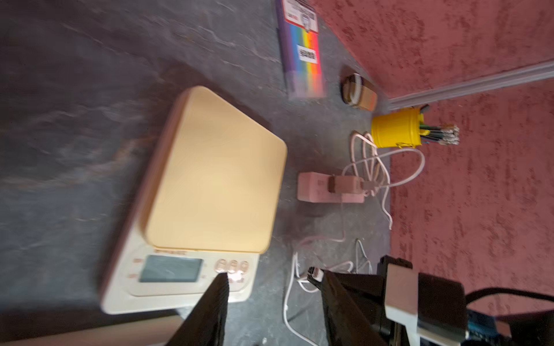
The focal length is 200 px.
does the tool need to go right to center on the pink power strip
=> yes
Distance from the jaw tips to the pink power strip along the approach axis in centimetres? No need to be exact.
=> 19
